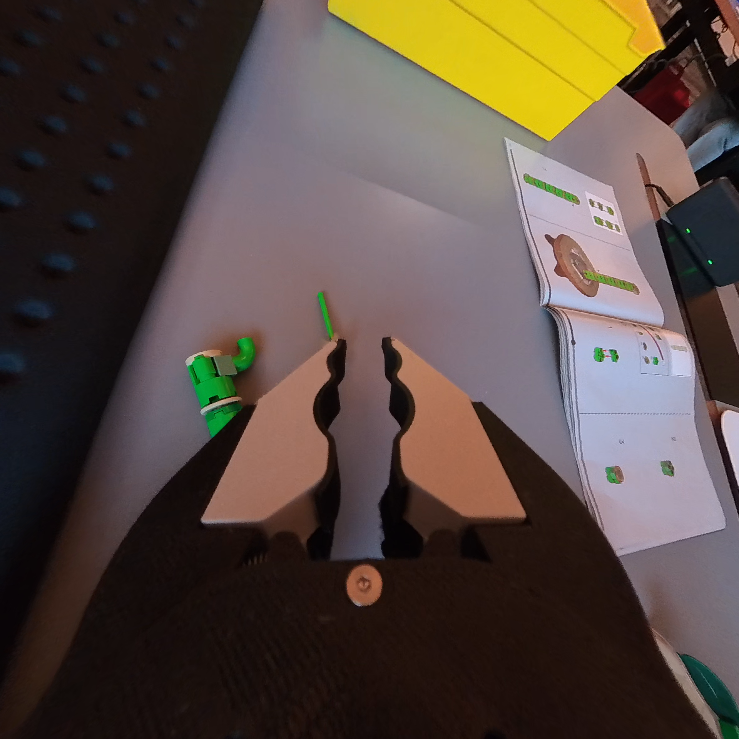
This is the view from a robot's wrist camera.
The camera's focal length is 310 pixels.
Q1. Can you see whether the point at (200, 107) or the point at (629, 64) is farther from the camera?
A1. the point at (629, 64)

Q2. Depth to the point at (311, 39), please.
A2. 25.1 centimetres

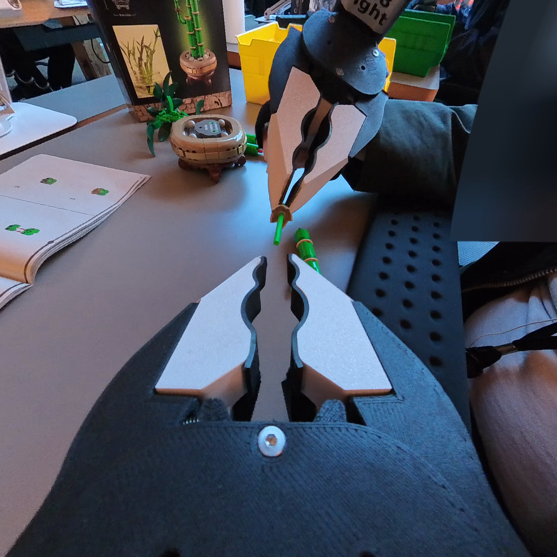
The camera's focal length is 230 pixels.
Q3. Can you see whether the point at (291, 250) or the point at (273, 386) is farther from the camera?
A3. the point at (291, 250)

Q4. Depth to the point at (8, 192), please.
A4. 28.3 centimetres

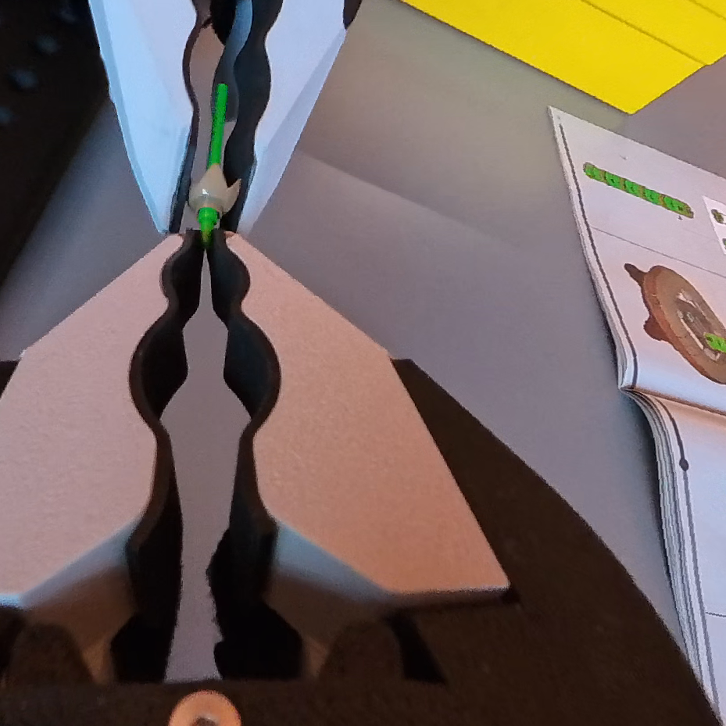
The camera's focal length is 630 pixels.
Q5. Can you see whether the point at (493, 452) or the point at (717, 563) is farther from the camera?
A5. the point at (717, 563)

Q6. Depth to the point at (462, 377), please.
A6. 28.5 centimetres

